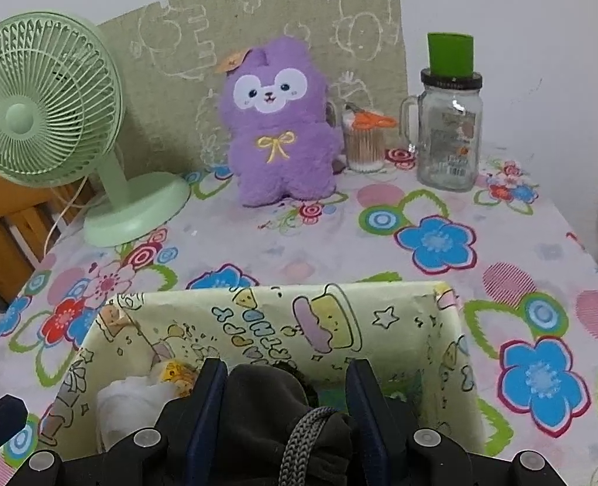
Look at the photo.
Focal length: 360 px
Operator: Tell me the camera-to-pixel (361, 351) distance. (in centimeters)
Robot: 18.9 centimeters
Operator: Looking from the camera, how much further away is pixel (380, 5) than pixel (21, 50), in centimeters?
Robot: 16.3 centimeters
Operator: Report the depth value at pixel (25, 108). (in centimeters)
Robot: 26.3 centimeters
